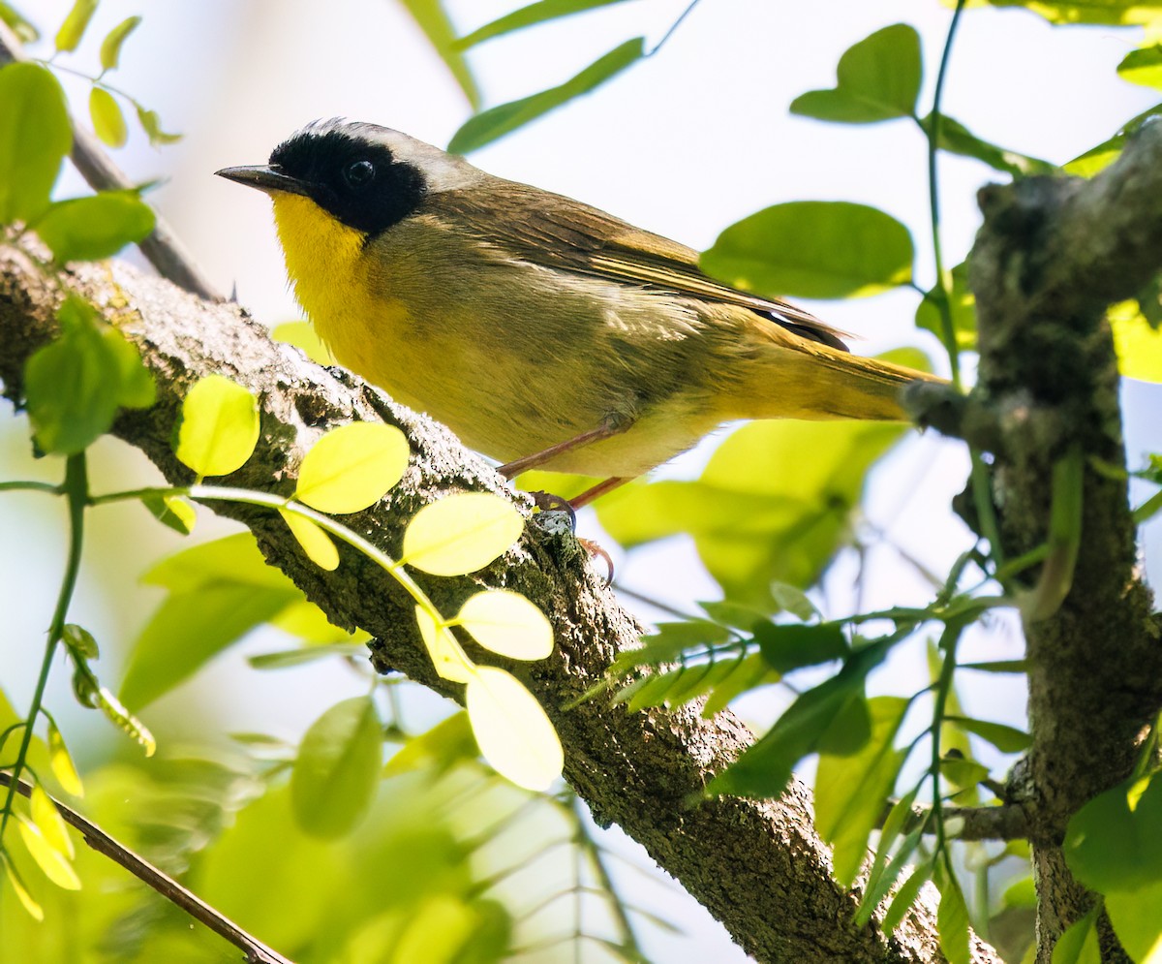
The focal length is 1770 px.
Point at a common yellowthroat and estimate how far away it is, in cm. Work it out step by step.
Position in the image: (536, 311)
Endpoints: (223, 171), (902, 416)
Span in pixels = √((902 − 223)² + (416 − 171)²) = 722 px
Real span ≈ 11.5 cm
Distance from the camera = focal length × real span / span in pixels = 1770 × 11.5 / 722 = 28.2 cm
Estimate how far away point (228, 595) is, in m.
0.210
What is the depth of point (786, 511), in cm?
23.0
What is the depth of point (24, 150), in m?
0.150
